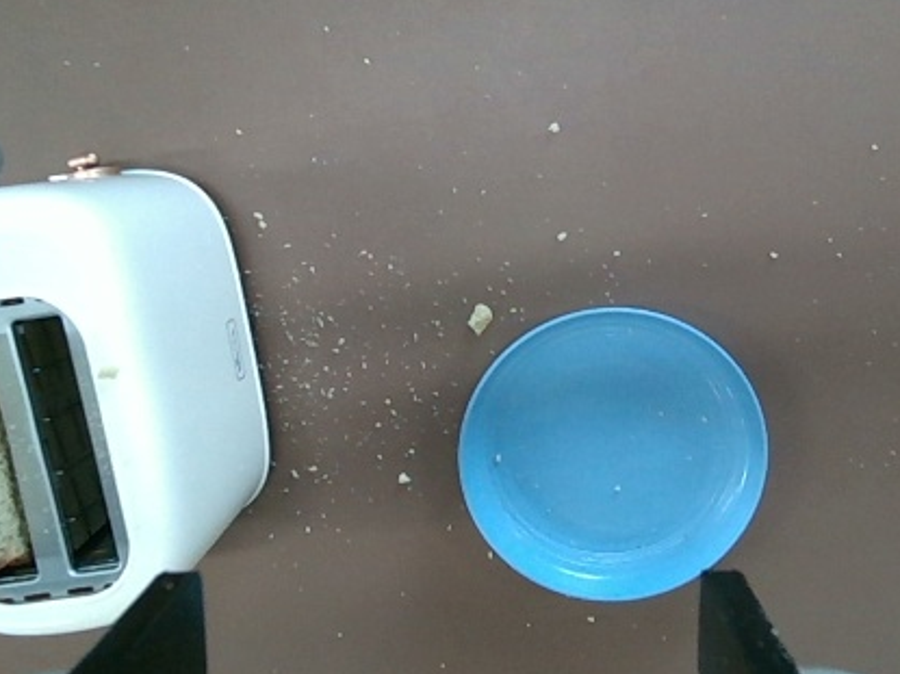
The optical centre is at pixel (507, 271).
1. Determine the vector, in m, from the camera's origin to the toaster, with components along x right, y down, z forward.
(-0.192, 0.003, 0.388)
